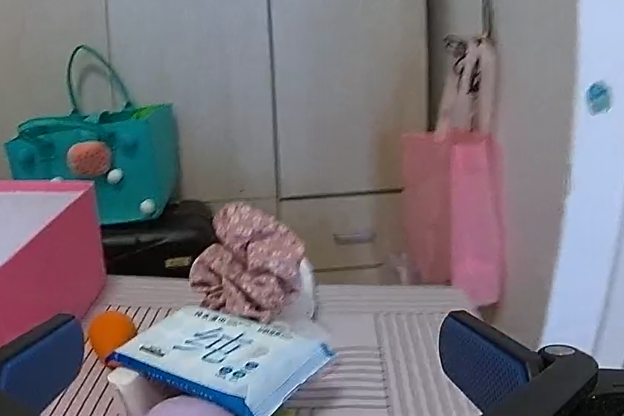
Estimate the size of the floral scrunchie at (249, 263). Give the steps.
Actual size ≈ 7.7 cm
Edges: (229, 312), (273, 215)
Size in the image = √((273 − 229)² + (312 − 215)²) = 107 px
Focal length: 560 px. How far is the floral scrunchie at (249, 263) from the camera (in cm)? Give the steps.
Depth = focal length × actual size / size in the image = 560 × 7.7 / 107 = 40.3 cm
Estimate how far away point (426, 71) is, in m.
1.194
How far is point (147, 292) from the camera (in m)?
0.548
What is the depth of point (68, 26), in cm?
113.0
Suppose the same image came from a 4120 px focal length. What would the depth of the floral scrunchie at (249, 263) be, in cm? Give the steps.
Depth = focal length × actual size / size in the image = 4120 × 7.7 / 107 = 296.5 cm
